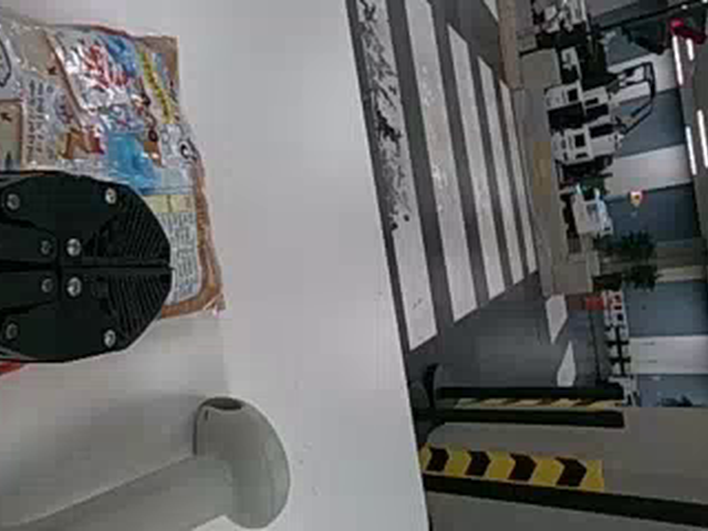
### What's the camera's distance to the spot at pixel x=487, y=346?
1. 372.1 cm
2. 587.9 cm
1. 372.1 cm

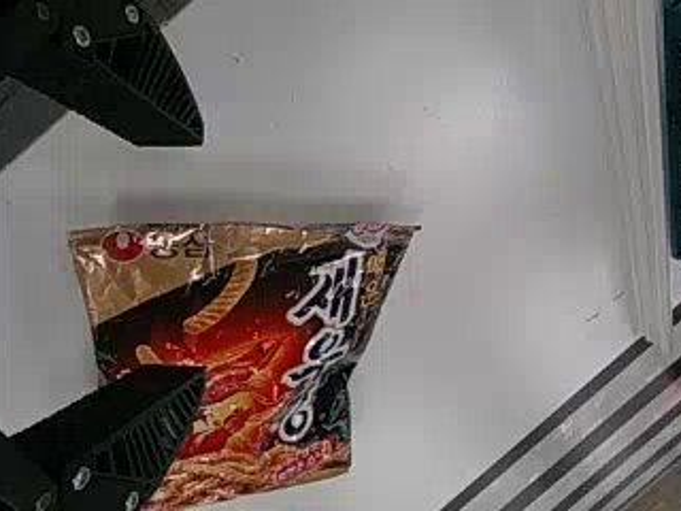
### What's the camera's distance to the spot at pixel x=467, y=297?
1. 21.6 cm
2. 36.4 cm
2. 36.4 cm

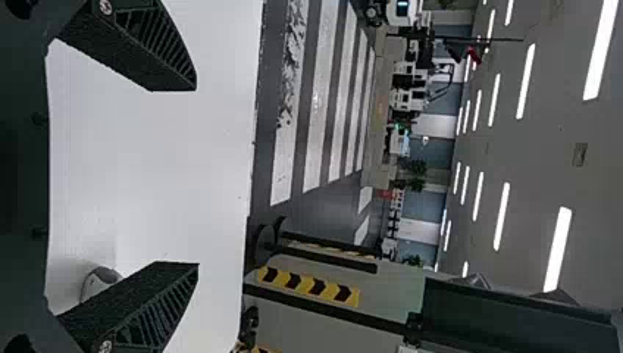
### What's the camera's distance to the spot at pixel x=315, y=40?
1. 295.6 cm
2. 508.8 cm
1. 295.6 cm

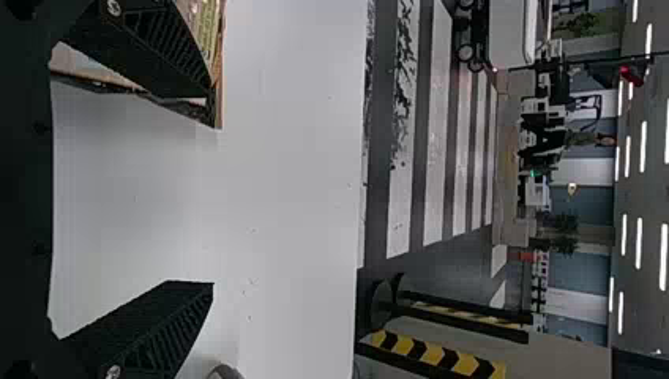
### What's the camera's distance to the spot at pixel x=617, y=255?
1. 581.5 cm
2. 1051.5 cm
2. 1051.5 cm

